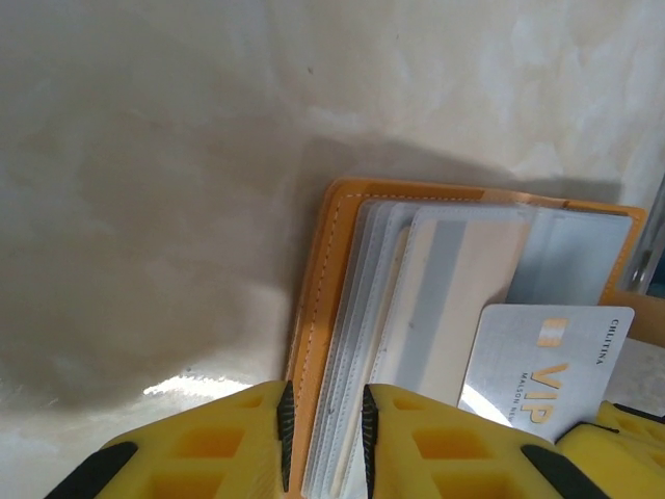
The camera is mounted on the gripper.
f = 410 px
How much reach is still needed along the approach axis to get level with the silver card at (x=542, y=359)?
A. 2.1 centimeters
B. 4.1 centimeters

B.

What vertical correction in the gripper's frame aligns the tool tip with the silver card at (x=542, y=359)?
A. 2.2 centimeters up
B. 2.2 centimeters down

B.

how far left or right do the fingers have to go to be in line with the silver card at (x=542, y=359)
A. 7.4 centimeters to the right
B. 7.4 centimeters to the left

A.

